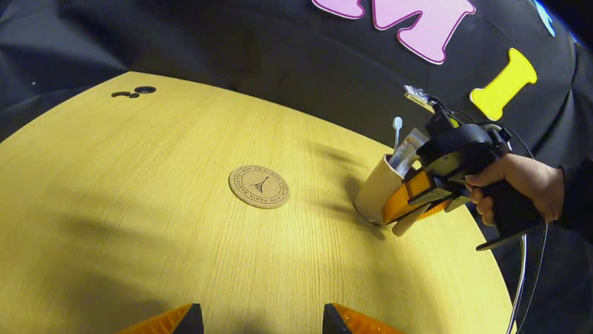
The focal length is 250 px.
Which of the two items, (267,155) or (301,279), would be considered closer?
(301,279)

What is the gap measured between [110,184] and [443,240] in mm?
612

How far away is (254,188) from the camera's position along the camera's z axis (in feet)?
1.129

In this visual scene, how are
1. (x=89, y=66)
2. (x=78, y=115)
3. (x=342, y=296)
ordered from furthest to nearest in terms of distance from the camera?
(x=89, y=66)
(x=78, y=115)
(x=342, y=296)

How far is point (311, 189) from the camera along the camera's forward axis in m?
0.402

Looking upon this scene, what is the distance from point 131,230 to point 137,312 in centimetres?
10.3

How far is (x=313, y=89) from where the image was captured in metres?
0.613

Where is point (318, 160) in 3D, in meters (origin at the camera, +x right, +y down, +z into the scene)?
(0.045, -0.016, 0.495)

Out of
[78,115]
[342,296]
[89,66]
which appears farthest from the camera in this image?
[89,66]

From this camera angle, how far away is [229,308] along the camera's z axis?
0.186 m

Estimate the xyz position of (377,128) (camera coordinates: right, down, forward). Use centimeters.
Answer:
(23.6, -13.2, 68.0)

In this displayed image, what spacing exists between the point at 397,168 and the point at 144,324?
1.226ft

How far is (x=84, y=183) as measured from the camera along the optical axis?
224mm

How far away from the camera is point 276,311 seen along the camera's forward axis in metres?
0.201

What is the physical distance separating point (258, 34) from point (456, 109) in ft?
1.880

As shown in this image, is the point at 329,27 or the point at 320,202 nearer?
the point at 320,202

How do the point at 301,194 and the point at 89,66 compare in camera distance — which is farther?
the point at 89,66

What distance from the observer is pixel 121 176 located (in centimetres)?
26.2

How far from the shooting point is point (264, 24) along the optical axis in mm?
484

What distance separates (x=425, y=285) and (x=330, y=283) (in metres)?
0.180

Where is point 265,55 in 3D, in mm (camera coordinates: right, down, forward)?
(-68, -317, 550)

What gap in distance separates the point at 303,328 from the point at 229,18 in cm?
66.1

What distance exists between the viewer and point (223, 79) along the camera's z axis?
603 millimetres
